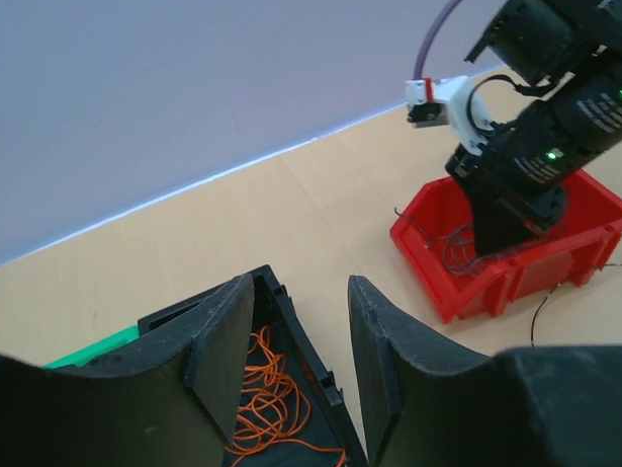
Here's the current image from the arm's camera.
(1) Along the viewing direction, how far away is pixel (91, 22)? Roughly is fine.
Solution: 41 centimetres
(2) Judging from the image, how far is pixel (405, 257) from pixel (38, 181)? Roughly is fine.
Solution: 45 centimetres
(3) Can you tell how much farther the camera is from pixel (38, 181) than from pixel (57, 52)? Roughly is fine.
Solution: 8 centimetres
